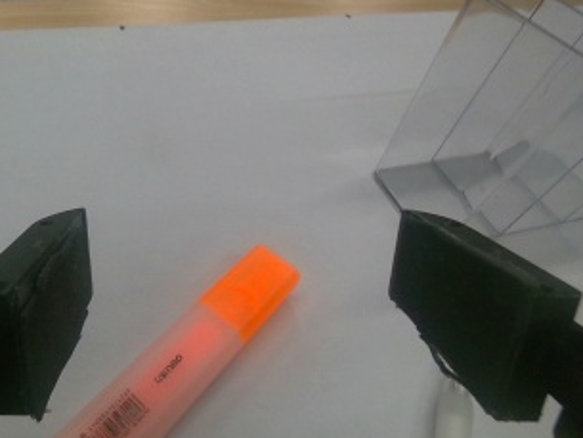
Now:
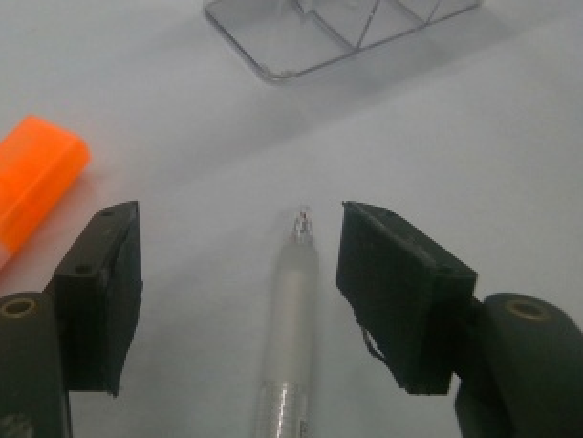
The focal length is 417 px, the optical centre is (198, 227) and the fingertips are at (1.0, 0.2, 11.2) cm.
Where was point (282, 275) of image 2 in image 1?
[441, 416]
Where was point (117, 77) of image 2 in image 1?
[307, 217]
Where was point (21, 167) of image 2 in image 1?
[257, 283]
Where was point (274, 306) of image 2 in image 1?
out of view
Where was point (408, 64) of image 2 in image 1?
[544, 254]
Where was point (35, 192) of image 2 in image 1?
[266, 303]
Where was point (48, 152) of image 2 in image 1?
[275, 274]
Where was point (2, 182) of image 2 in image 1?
[244, 293]
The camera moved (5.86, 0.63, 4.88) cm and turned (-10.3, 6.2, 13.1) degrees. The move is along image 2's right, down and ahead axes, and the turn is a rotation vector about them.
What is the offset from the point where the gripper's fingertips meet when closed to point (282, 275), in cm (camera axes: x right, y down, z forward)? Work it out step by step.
Match in image 1: (441, 416)
Lens distortion: small
Corrected for the turn = (441, 416) rotated by (10.3, -6.2, -13.1) degrees = (398, 277)
Shift in x = 398 - 282 = 116 px
Pixels from centre = 398 - 198 = 200 px
Depth = (focal length * move right - pixels from centre * move ahead) / shift = (417 * 5.86 - 200 * 4.88) / 116 = (2443.62 - 976) / 116 = 1467.62 / 116 = 12.7 cm
Right of the camera = (x - centre x) * depth / focal length = (282 - 198) * 12.7 / 417 = 2.6 cm
Down from the camera = (y - centre y) * depth / focal length = (275 - 227) * 12.7 / 417 = 1.5 cm
Offset = (right, down, depth) - fingertips = (2.6, 1.5, 12.7) - (1.0, 0.2, 11.2) = (1.6, 1.3, 1.5) cm
Is that point where the fingertips would close? maybe
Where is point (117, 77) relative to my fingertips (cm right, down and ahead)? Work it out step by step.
Match in image 1: (307, 217)
Lens distortion: small
Corrected for the turn = (307, 217) rotated by (10.3, -6.2, -13.1) degrees = (249, 123)
Shift in x = 249 - 117 = 132 px
Pixels from centre = 249 - 198 = 51 px
Depth = (focal length * move right - pixels from centre * move ahead) / shift = (417 * 5.86 - 51 * 4.88) / 132 = (2443.62 - 248.88) / 132 = 2194.74 / 132 = 16.6 cm
Right of the camera = (x - centre x) * depth / focal length = (117 - 198) * 16.6 / 417 = -3.2 cm
Down from the camera = (y - centre y) * depth / focal length = (77 - 227) * 16.6 / 417 = -6.0 cm
Offset = (right, down, depth) - fingertips = (-3.2, -6.0, 16.6) - (1.0, 0.2, 11.2) = (-4.2, -6.2, 5.4) cm
Is that point where the fingertips would close? no
